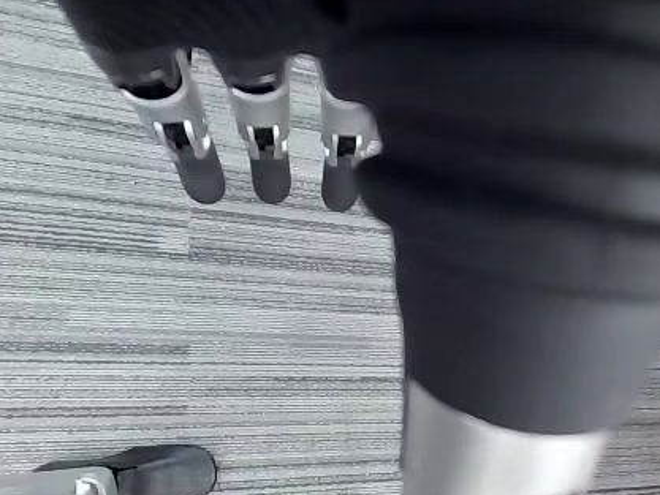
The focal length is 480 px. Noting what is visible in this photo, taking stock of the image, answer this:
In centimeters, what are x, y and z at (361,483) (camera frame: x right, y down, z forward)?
(4.1, 30.4, 59.2)

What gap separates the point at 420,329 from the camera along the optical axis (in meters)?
0.066

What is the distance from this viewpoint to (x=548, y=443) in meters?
0.064

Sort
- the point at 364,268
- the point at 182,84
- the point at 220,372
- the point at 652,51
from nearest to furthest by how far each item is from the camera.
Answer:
the point at 652,51 → the point at 182,84 → the point at 220,372 → the point at 364,268

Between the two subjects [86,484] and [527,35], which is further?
[86,484]

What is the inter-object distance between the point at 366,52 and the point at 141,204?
0.611 meters

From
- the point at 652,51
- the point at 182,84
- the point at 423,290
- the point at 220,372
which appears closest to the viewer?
the point at 652,51

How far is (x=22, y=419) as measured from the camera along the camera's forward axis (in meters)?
0.517

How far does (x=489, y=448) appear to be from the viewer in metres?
0.065

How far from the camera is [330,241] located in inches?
26.33

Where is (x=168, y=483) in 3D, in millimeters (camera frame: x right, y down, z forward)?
(-179, 262, 514)

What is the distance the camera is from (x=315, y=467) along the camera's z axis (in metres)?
0.581

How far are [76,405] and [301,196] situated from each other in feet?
1.243

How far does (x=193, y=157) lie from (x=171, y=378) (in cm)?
47.4

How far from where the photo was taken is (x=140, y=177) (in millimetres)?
625

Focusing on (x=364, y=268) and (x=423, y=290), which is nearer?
(x=423, y=290)

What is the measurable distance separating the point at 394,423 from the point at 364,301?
6.70 inches

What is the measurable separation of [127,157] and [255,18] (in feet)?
2.037

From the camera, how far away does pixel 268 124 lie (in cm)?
15.9

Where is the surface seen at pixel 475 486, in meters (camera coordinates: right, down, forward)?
(0.021, 0.035, 0.067)

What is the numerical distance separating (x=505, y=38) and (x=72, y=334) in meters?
0.609

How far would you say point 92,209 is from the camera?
598mm

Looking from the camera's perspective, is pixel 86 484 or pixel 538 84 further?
pixel 86 484
